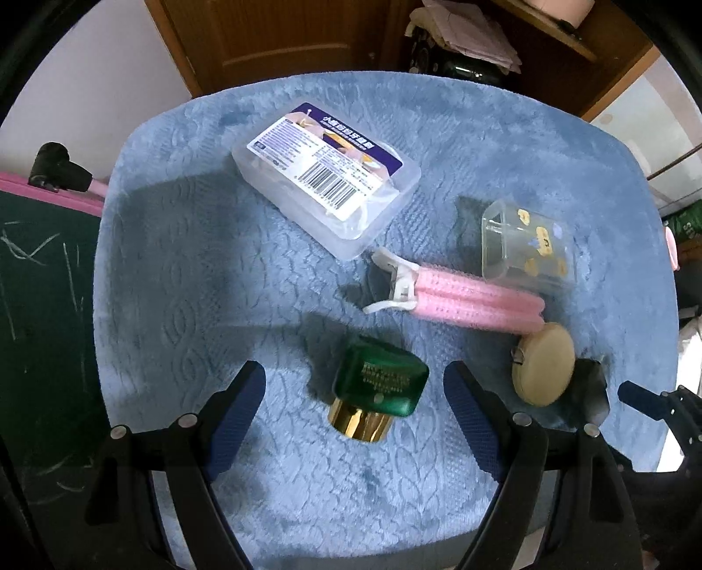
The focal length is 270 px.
Range to pixel 161,435, in centimetres? Return JSON.
Answer:
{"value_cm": 6.3}
Range to pixel 539,184, in centimetres? Return JSON.
Answer:
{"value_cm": 16.8}
which of pixel 373,225 and pixel 494,465 does the camera see from farther away
Return JSON.
Answer:
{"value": "pixel 373,225"}
What's the distance to pixel 546,283 from the camera position, in centimetres? Return JSON.
Answer:
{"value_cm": 13.5}
From pixel 546,283, how far is pixel 333,194, in centimetres? Return JSON.
Answer:
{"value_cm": 13.5}
How far is pixel 560,258 from where the picture was taken, in centimetres? Return JSON.
Answer:
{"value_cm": 13.3}
